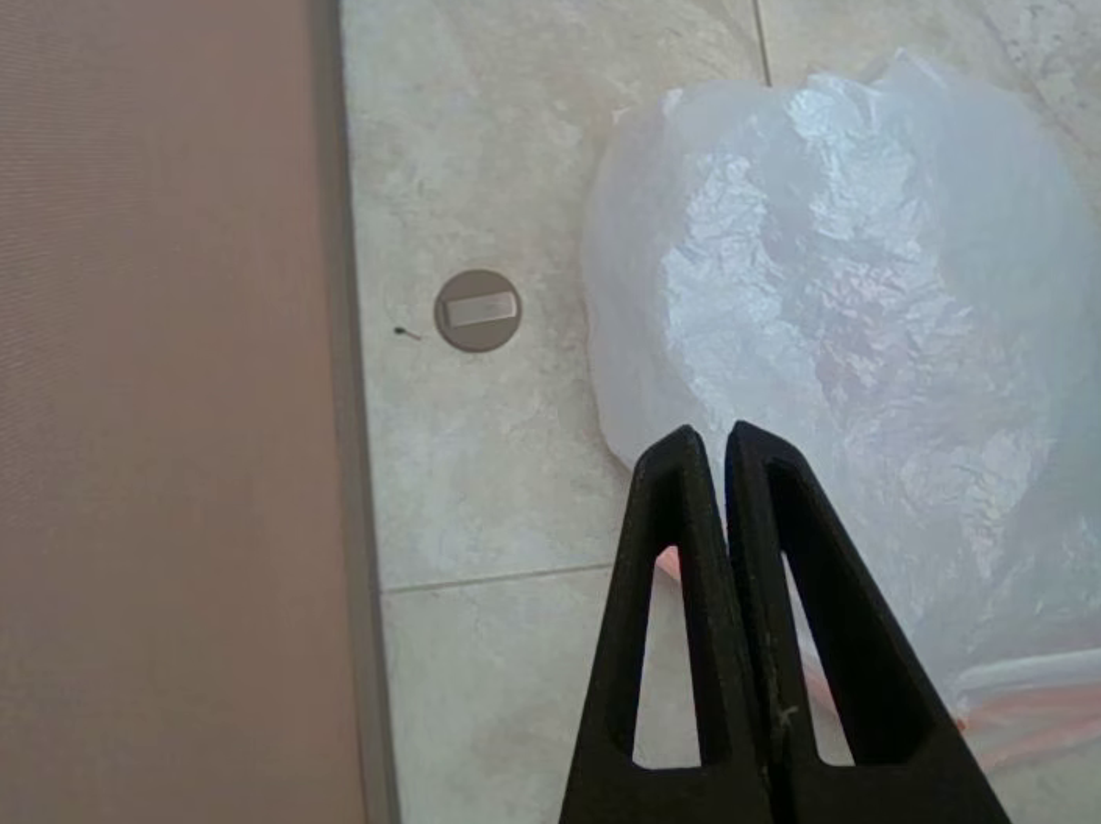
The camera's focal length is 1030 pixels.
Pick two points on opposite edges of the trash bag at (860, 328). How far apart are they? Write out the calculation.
Real size ≈ 41.6 cm
Endpoints: (787, 90), (994, 762)
Apparent size = √((994 − 787)² + (762 − 90)²) = 703 px
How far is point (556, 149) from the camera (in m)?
0.729
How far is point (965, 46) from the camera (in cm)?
75.6
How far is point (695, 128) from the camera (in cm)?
54.4
